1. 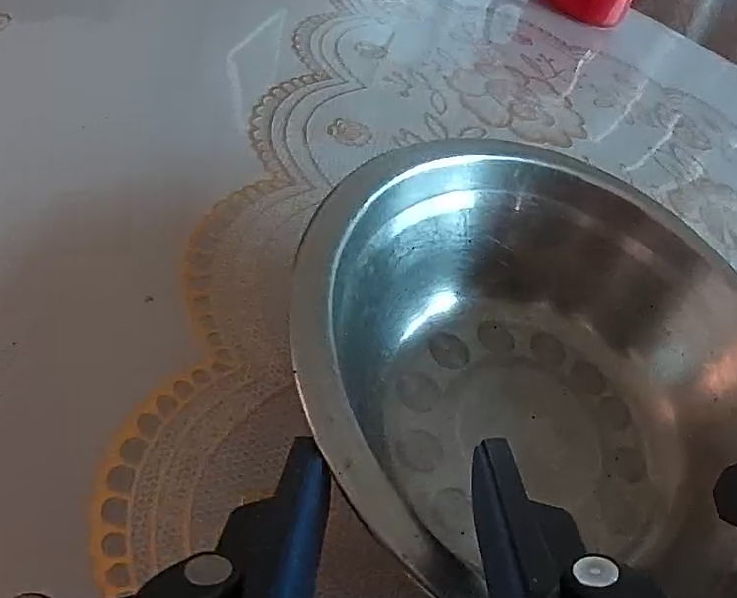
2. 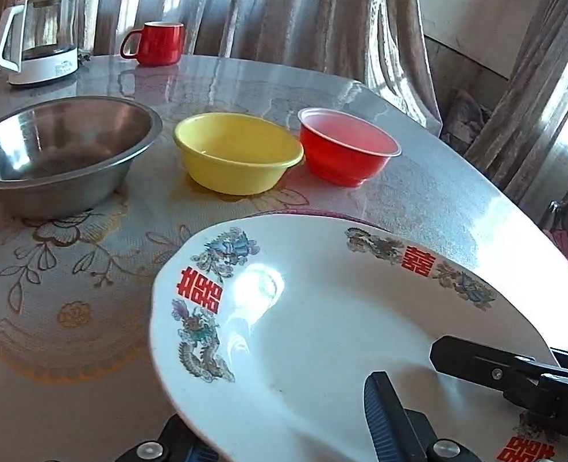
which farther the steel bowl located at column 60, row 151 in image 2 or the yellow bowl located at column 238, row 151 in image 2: yellow bowl
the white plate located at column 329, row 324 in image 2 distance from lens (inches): 6.9
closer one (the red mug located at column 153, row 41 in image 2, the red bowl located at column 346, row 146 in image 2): red bowl
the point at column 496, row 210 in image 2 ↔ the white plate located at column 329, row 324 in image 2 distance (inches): 16.9
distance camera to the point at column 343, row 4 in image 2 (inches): 59.9
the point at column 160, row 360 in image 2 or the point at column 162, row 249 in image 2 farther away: point at column 162, row 249 in image 2
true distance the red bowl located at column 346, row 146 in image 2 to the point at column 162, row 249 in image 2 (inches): 7.5
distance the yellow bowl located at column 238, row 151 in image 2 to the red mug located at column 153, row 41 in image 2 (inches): 16.5
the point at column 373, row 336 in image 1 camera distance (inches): 7.4
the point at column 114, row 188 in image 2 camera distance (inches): 10.1
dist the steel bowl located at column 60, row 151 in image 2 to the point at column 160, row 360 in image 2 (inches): 10.5
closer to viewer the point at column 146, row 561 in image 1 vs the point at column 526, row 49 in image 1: point at column 146, row 561 in image 1
